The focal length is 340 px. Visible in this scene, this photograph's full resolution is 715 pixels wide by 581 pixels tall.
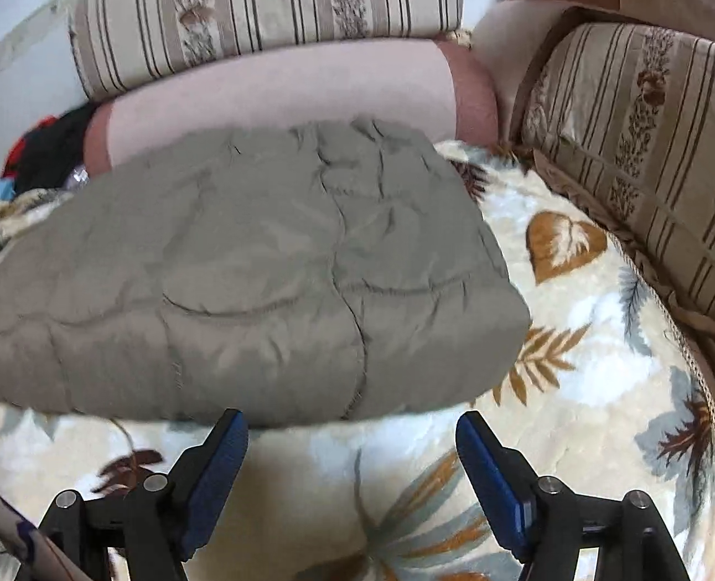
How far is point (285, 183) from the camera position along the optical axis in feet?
0.744

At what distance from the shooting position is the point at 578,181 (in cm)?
42.8

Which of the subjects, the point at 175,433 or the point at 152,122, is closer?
the point at 175,433

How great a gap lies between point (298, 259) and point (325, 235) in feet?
0.084

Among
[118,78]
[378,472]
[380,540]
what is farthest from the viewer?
[118,78]

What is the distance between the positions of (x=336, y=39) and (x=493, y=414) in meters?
0.635

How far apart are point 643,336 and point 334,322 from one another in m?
0.294

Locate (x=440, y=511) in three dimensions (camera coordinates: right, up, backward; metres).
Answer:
(0.048, -0.123, -0.159)

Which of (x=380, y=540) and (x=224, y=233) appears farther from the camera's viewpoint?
(x=224, y=233)

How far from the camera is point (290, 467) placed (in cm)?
18.6

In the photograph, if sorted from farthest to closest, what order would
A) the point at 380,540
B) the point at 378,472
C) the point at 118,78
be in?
the point at 118,78
the point at 378,472
the point at 380,540

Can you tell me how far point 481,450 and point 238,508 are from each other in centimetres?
15.5

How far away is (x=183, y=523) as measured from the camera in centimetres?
5.7

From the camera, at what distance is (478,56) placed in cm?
57.6

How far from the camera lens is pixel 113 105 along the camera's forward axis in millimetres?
463

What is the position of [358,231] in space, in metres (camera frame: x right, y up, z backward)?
(0.001, 0.036, -0.204)

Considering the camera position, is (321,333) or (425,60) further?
(425,60)

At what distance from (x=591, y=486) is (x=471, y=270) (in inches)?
6.28

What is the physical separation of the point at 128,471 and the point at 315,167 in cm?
26.5

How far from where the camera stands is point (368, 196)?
0.235 metres

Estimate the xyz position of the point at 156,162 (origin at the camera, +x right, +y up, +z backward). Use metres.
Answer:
(-0.182, 0.122, -0.257)

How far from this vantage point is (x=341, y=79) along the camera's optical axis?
487mm

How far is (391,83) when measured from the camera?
1.621 ft
